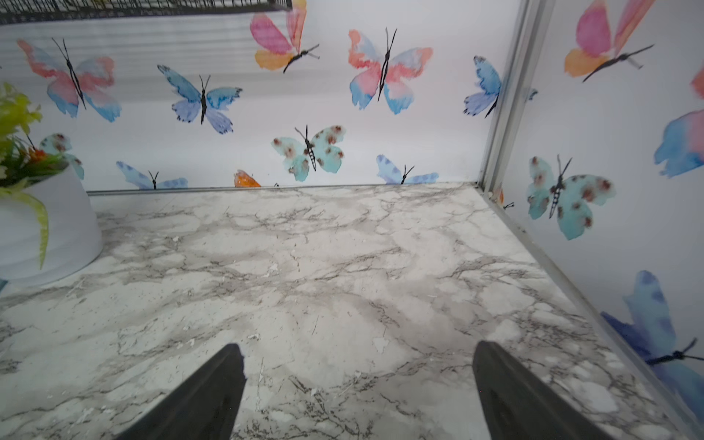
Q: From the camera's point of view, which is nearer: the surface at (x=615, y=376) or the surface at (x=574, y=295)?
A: The surface at (x=615, y=376)
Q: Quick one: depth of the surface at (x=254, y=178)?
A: 20.9 inches
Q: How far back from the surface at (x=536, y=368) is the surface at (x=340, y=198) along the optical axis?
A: 9.7 inches
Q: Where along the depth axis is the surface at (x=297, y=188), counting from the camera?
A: 19.7 inches
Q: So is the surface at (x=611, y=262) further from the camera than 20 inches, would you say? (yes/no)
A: No
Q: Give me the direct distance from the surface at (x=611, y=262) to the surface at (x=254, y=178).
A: 23.4 inches
